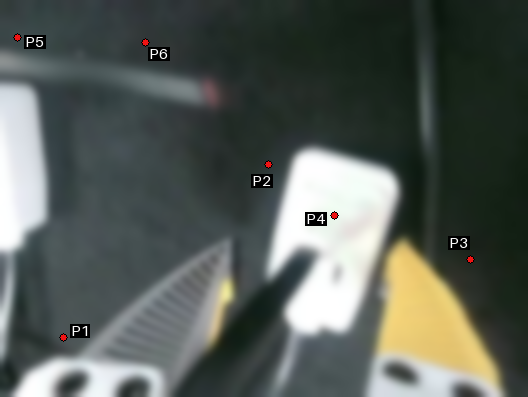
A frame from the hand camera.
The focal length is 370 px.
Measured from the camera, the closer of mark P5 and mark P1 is mark P5.
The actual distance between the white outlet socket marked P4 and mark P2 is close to 0.029 m.
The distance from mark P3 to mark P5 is 0.173 m.
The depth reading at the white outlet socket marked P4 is 0.115 m.
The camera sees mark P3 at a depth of 0.127 m.
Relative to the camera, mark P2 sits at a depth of 0.129 m.
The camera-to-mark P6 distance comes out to 0.125 m.
